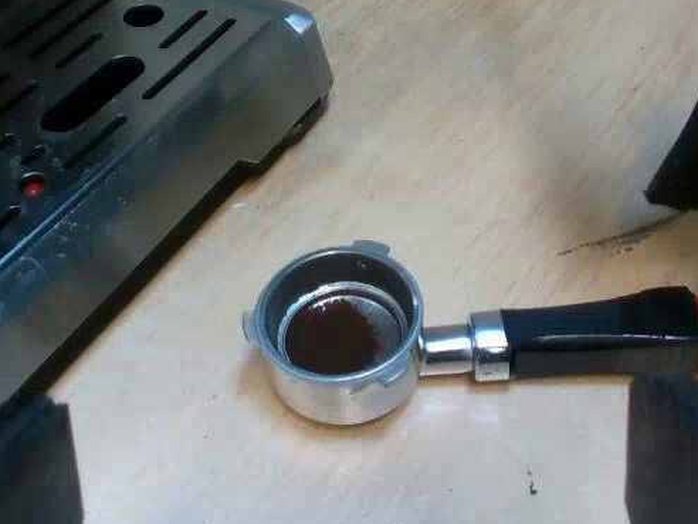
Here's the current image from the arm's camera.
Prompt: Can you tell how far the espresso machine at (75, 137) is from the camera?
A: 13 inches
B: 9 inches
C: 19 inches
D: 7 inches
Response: A

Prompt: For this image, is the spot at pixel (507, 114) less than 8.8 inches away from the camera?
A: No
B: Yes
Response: A

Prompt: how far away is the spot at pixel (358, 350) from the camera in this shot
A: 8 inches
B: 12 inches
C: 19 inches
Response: B

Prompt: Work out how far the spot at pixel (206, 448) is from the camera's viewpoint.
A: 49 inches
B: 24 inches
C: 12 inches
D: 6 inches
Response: C

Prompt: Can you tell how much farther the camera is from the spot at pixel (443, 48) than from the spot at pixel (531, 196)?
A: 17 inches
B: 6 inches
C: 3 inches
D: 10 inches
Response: C

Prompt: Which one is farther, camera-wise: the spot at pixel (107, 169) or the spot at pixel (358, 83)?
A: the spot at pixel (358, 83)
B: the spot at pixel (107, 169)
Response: A

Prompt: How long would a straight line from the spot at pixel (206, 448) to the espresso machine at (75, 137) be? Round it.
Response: 5 inches

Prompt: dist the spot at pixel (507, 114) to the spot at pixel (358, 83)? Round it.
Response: 3 inches

